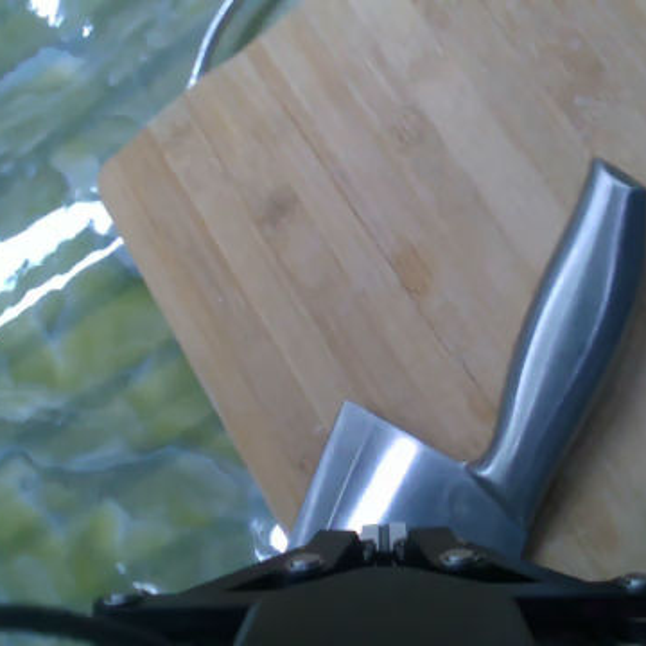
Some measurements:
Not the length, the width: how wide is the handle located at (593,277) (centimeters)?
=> About 3.0 centimeters.
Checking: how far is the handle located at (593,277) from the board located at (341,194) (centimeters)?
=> Approximately 10.7 centimeters.
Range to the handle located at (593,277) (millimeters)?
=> Depth: 257 millimeters.
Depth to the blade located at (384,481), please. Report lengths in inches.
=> Around 11.6 inches.
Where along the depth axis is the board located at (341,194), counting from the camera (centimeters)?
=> It's 31.5 centimeters away.
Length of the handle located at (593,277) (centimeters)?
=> It's about 11.2 centimeters long.
